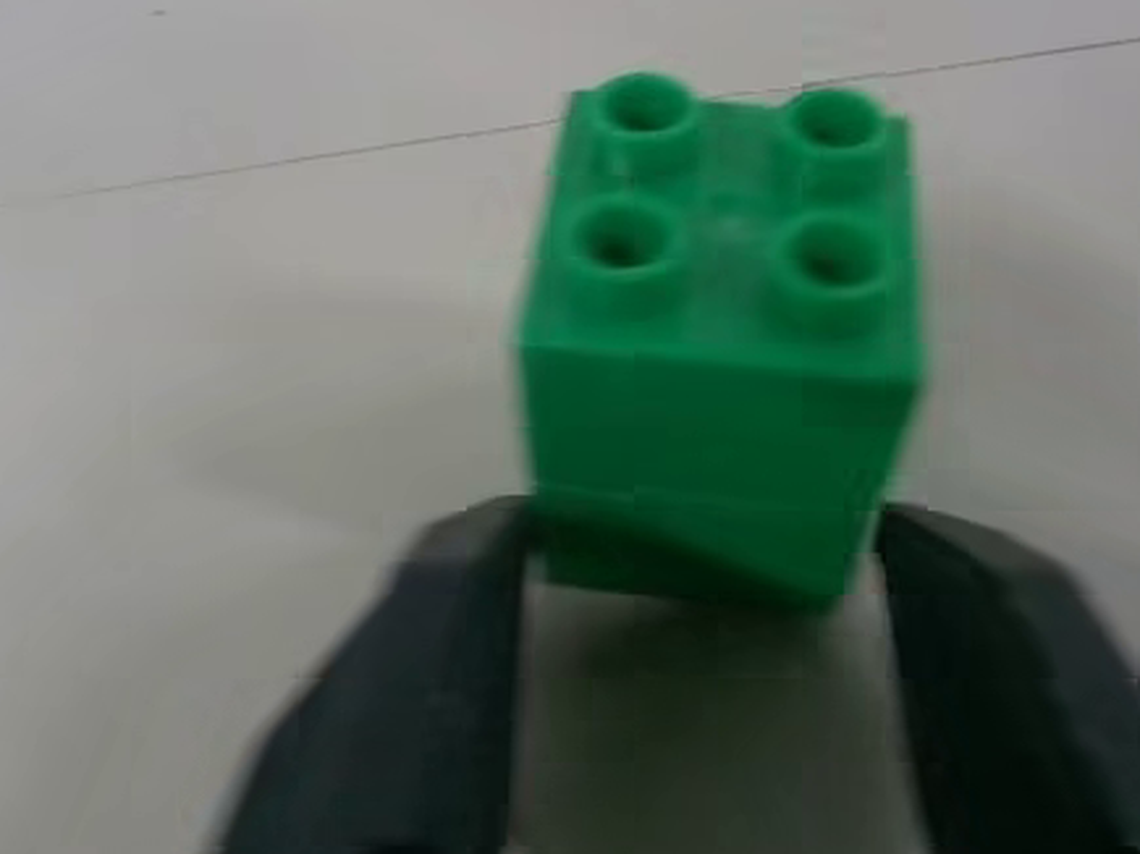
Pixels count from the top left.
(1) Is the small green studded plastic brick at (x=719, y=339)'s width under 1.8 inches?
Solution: yes
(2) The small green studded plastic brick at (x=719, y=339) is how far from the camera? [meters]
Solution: 0.080
